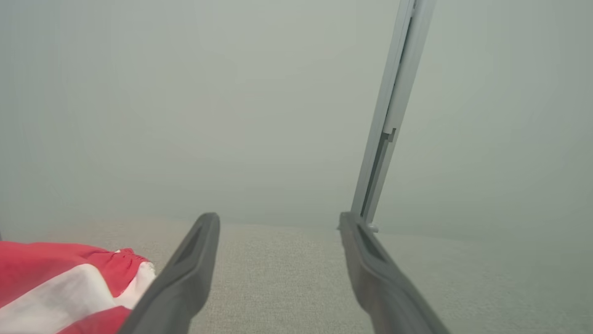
1. Guess how far pixel (467,103) is from the lens.
29.1 in
2. Please estimate how far pixel (29,196) lies from pixel (467,103).
43.1 in
3. For pixel (220,34) and pixel (477,248), whose distance to the camera is larger?
pixel (220,34)
